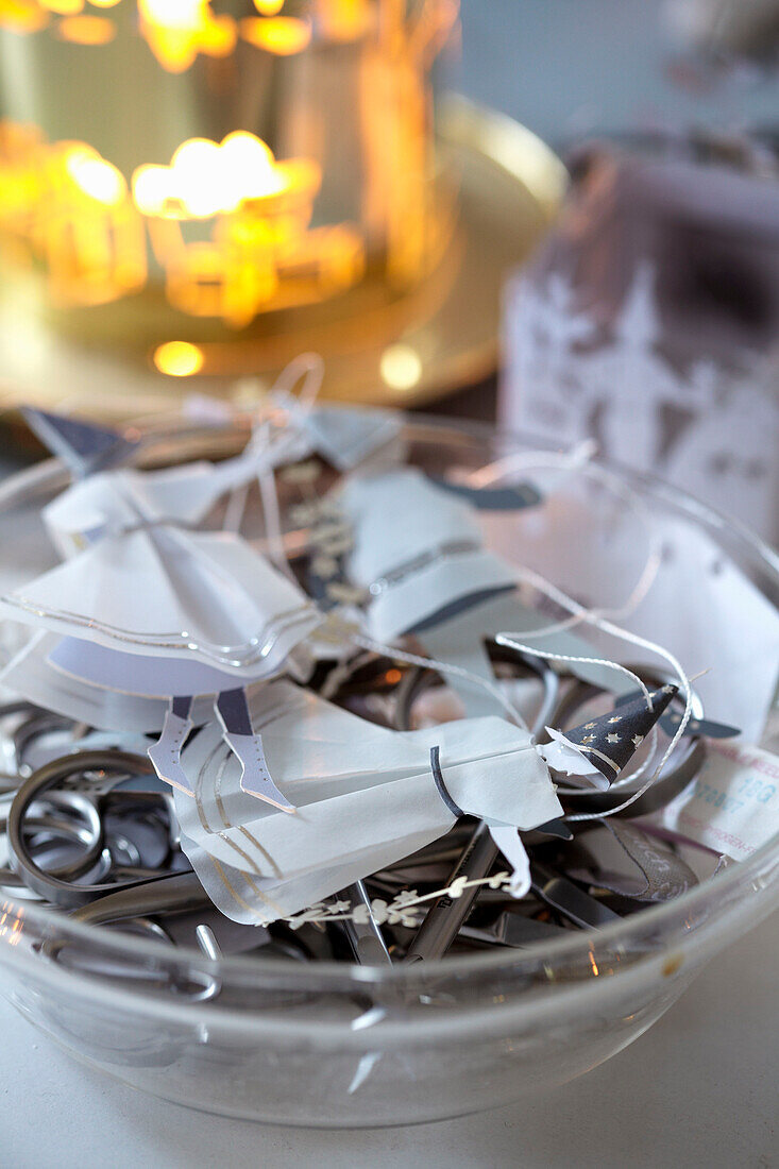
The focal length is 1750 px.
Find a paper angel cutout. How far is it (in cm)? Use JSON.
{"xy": [348, 799], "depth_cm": 31.0}
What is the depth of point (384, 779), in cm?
31.8
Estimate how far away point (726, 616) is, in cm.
39.3
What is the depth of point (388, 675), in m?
0.370
